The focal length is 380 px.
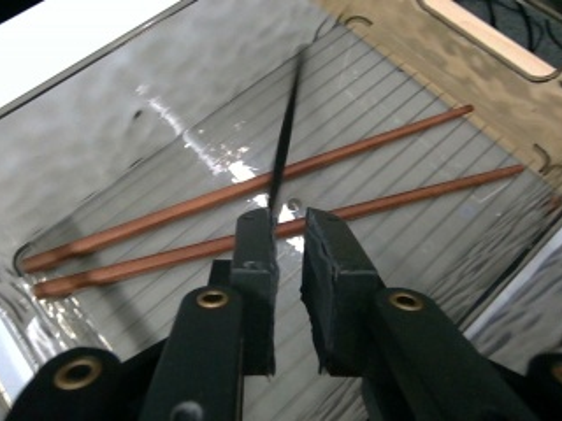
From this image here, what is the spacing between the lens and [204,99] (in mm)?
207

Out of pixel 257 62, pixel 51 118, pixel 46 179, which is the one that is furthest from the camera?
pixel 257 62

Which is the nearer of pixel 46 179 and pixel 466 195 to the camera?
pixel 46 179

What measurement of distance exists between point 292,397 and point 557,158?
179 millimetres

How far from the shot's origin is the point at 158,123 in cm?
19.5

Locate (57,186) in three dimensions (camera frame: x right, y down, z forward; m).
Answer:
(-0.108, -0.011, 0.175)

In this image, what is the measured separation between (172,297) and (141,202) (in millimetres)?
55

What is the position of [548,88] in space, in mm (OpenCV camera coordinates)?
(130, -59, 196)

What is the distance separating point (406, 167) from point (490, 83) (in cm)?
6.5

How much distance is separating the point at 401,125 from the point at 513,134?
0.193 ft

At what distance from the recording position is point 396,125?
221mm

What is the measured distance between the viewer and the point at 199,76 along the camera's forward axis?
19.0 centimetres

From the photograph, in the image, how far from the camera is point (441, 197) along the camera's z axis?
205 mm

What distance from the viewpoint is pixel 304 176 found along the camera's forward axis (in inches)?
8.12

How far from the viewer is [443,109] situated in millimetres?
226

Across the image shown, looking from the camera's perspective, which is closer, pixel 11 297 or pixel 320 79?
pixel 11 297

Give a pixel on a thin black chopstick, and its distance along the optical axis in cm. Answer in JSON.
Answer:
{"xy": [283, 149], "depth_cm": 21.2}

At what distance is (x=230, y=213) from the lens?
196 mm
